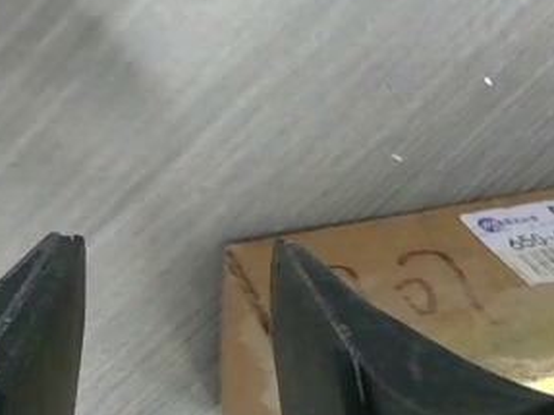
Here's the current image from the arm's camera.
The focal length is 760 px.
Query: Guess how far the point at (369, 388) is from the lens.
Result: 7.8 centimeters
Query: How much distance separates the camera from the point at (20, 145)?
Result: 18.5 centimeters
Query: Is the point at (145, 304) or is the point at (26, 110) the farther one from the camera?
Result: the point at (145, 304)
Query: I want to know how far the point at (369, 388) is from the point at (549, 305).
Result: 14.4 centimeters
